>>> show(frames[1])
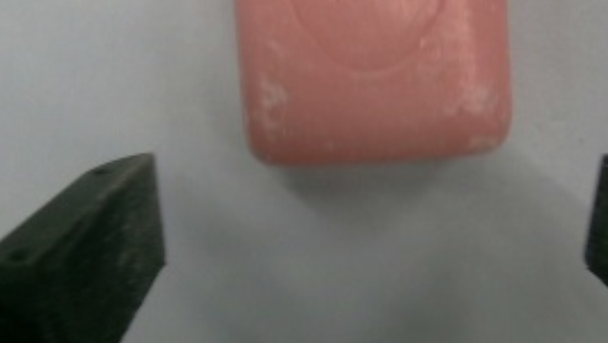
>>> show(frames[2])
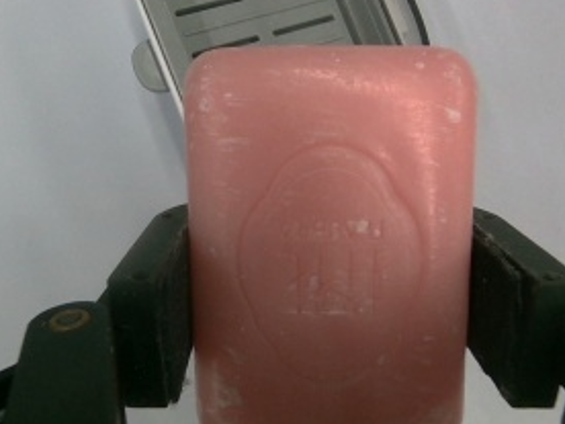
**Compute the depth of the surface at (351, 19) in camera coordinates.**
In this image, the depth of the surface at (351, 19) is roughly 19.4 cm.

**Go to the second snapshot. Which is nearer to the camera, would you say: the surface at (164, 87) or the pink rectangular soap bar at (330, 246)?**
When the surface at (164, 87) and the pink rectangular soap bar at (330, 246) are compared by distance to the camera, the closer is the pink rectangular soap bar at (330, 246).

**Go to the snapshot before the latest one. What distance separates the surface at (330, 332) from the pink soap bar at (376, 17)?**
Measured in 3D, the distance from the surface at (330, 332) to the pink soap bar at (376, 17) is 7.9 cm.

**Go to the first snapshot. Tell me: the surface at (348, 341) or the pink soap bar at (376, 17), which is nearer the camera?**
Of the two, the surface at (348, 341) and the pink soap bar at (376, 17), the one nearest the camera is the pink soap bar at (376, 17).

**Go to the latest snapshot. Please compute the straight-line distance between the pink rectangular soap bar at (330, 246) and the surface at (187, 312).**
Taking depth into account, the pink rectangular soap bar at (330, 246) and the surface at (187, 312) are 2.9 cm apart.

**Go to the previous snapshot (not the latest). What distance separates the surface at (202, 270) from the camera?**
The depth of the surface at (202, 270) is 12.9 cm.

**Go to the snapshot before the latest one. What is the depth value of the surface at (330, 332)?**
The range from the camera to the surface at (330, 332) is 12.7 cm.

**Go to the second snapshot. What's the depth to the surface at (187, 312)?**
The estimated depth of the surface at (187, 312) from the camera is 8.3 cm.

